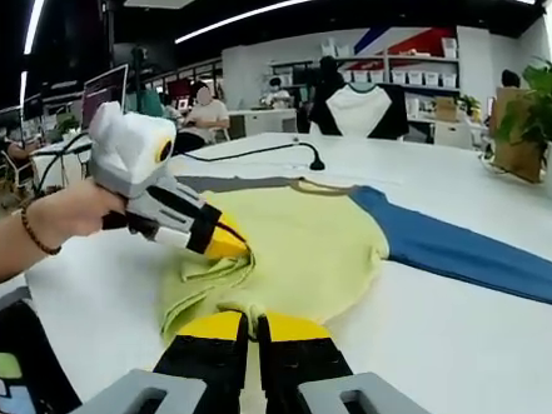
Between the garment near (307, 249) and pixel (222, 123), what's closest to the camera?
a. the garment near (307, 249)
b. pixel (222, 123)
a
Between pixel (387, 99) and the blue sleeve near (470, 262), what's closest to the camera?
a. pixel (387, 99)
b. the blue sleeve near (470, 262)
b
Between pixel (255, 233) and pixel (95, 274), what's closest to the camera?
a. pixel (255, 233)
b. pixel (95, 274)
b
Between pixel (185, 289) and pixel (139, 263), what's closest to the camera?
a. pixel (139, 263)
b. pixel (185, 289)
b
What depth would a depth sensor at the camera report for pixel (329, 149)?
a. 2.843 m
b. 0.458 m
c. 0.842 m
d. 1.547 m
c
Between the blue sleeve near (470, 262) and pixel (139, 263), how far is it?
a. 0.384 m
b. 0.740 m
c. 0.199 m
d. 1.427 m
a
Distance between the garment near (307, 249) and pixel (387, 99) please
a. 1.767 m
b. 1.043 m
b
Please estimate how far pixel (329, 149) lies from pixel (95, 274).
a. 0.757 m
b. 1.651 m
a
